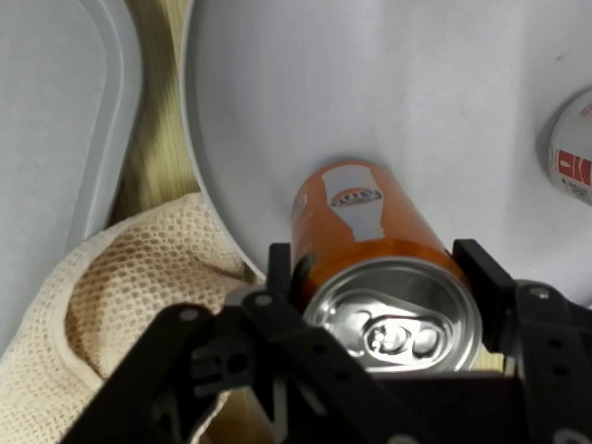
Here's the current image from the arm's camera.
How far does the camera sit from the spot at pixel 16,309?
Roughly 10 inches.
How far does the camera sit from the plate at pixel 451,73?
Roughly 9 inches.
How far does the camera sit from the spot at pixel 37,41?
Roughly 8 inches.
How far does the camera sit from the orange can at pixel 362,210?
Roughly 6 inches.
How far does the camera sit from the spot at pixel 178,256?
Roughly 9 inches.
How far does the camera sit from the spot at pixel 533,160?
Roughly 9 inches.
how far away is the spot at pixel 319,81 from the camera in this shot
Roughly 9 inches.
